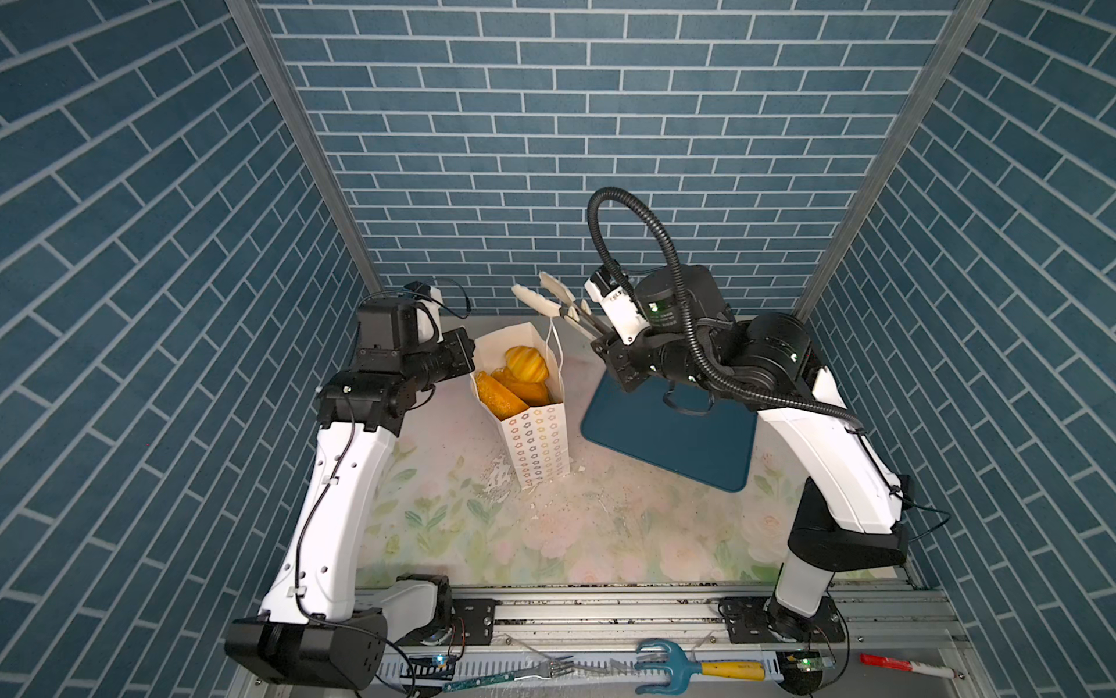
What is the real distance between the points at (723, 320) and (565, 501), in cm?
62.3
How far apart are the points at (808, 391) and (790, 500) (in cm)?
64.3
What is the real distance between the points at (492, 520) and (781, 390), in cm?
68.8
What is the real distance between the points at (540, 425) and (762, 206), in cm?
74.4
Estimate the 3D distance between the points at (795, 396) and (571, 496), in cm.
63.3
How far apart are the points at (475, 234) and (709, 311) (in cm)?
83.5
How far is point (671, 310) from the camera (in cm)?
39.5
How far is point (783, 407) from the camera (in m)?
0.379
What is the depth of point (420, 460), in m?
0.962
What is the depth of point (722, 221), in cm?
104.9
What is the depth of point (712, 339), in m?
0.390
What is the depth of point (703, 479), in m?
0.922
